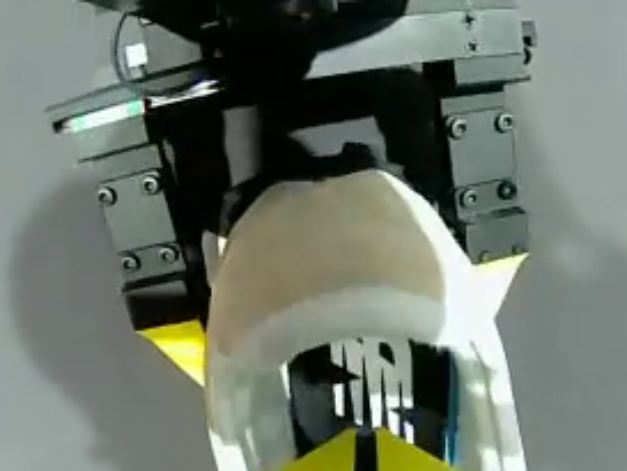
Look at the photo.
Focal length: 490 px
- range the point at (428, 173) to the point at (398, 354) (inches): 3
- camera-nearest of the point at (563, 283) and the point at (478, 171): point at (478, 171)
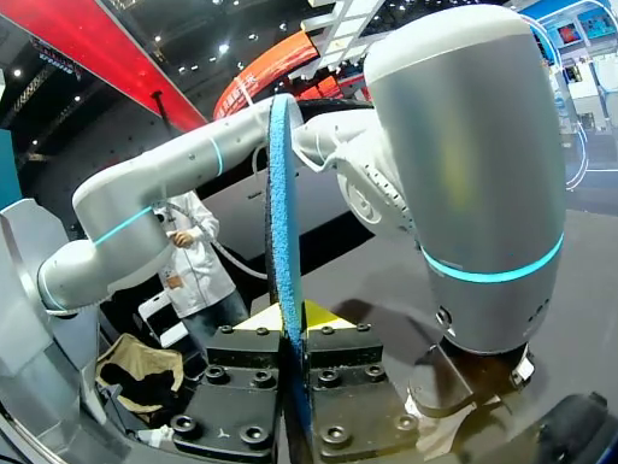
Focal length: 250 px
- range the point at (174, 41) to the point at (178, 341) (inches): 230
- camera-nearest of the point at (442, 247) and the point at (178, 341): point at (442, 247)
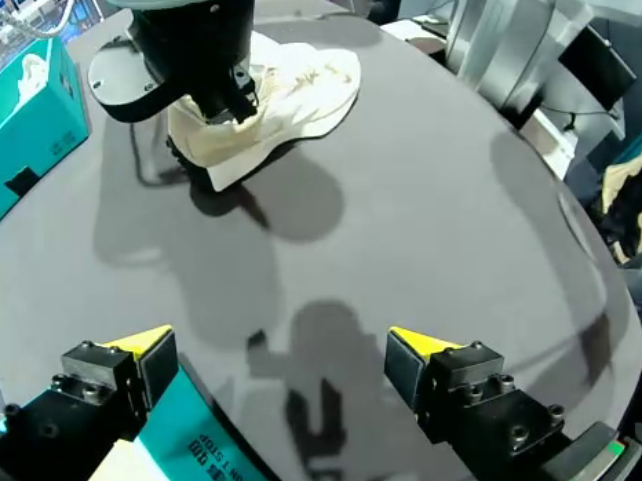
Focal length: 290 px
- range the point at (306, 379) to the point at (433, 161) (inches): 12
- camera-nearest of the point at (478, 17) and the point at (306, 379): point at (306, 379)
